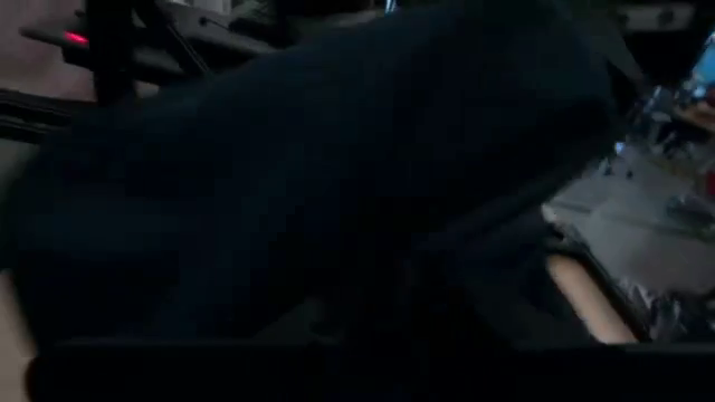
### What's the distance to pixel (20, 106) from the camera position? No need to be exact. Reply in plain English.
The depth is 47 cm.

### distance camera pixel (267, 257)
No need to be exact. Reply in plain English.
Roughly 9 cm from the viewpoint.

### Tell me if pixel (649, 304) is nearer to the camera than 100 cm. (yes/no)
No

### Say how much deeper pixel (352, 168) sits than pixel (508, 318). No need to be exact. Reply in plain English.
Pixel (352, 168) is 3 cm farther back.

